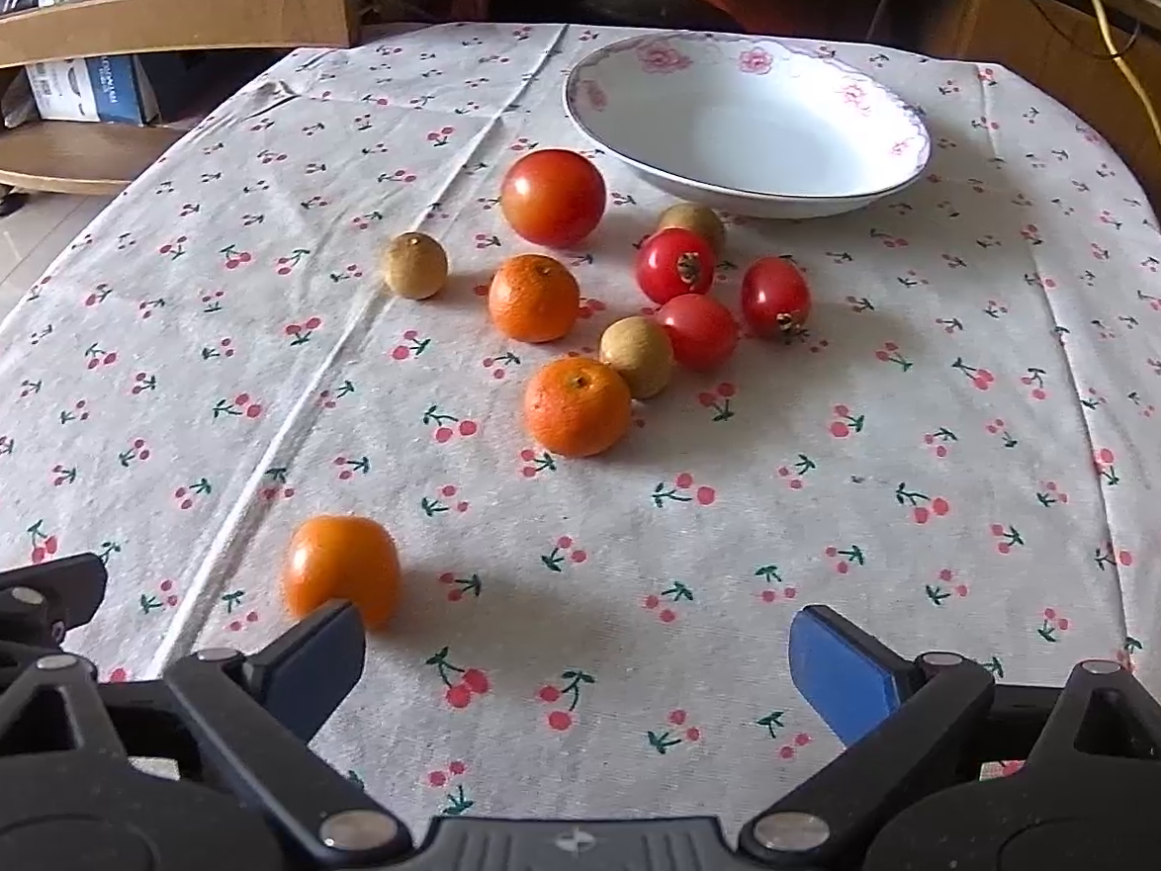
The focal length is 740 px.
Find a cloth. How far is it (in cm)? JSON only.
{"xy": [1000, 457], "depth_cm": 23.8}
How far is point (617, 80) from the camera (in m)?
0.366
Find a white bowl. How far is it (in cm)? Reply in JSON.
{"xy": [758, 127], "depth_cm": 36.7}
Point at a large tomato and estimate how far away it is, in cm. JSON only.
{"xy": [555, 194], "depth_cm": 28.0}
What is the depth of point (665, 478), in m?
0.234
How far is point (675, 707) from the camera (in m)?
0.188
